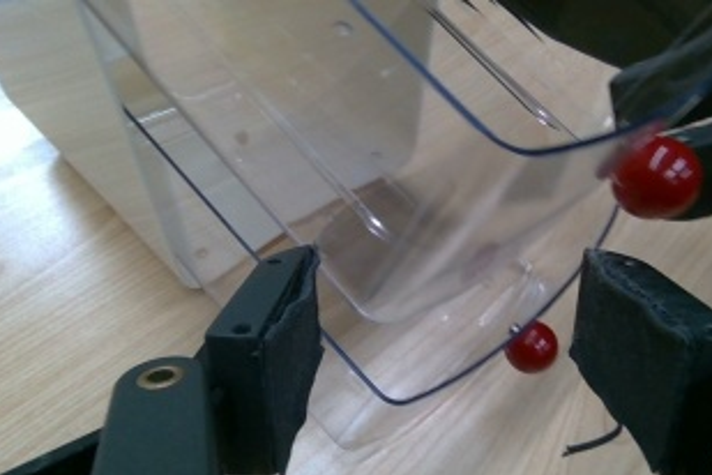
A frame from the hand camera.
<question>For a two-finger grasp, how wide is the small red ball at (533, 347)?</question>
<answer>0.017 m</answer>
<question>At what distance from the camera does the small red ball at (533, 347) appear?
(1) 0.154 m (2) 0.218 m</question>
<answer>(1)</answer>
